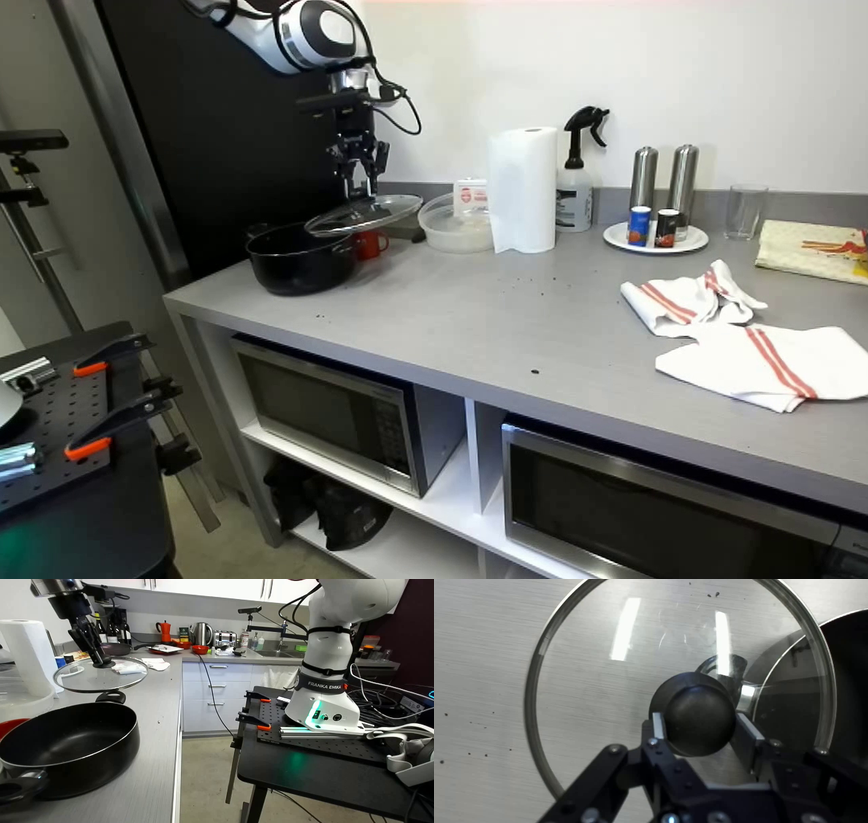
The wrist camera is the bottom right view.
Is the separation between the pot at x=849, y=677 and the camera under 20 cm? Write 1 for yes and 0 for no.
0

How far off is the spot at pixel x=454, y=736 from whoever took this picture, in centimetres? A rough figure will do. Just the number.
40

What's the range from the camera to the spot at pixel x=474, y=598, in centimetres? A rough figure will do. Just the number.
38

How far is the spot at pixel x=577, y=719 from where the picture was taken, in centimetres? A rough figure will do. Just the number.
39

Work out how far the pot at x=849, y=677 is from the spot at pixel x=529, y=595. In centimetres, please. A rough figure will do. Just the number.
48

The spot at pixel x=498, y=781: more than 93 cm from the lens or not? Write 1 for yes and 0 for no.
0

